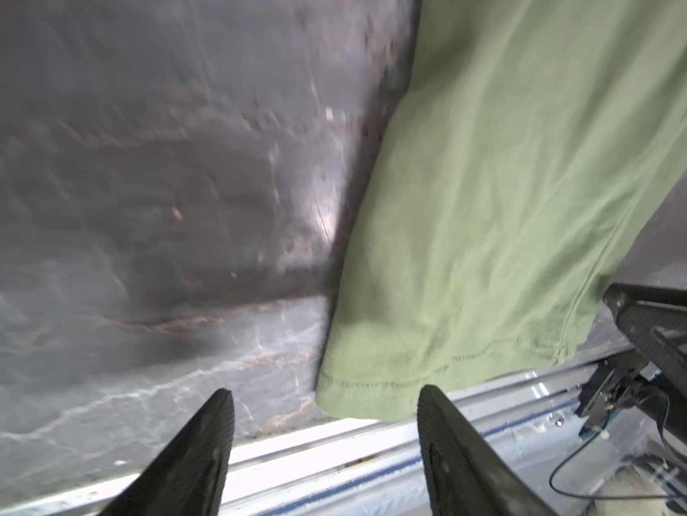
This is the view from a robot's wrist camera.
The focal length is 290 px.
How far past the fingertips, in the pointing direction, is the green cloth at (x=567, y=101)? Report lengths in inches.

2.1 inches

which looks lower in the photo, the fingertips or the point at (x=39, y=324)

The fingertips

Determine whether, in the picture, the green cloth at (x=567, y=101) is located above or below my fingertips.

Above

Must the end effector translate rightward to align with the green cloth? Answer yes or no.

Yes

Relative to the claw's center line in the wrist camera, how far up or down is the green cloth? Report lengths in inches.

Up: 3.3 inches

